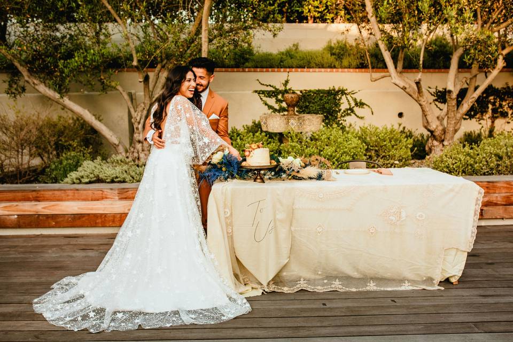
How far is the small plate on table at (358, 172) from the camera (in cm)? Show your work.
Edge pixels: (343, 171), (369, 171)
True span ≈ 23.1 cm
Span in the image = 369 - 343 = 26 px
Focal length ≈ 430 px
Distance from the camera = focal length * true span / span in the image = 430 * 23.1 / 26 = 382.0 cm
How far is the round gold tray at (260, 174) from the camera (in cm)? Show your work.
Edge pixels: (240, 166), (275, 166)
True span ≈ 27.3 cm
Span in the image = 275 - 240 = 35 px
Distance from the camera = focal length * true span / span in the image = 430 * 27.3 / 35 = 335.4 cm
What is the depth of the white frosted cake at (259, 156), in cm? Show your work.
Edge pixels: (246, 158), (270, 157)
True span ≈ 18.6 cm
Span in the image = sqrt((270 - 246)^2 + (158 - 157)^2) = 24 px
Distance from the camera = focal length * true span / span in the image = 430 * 18.6 / 24 = 333.3 cm
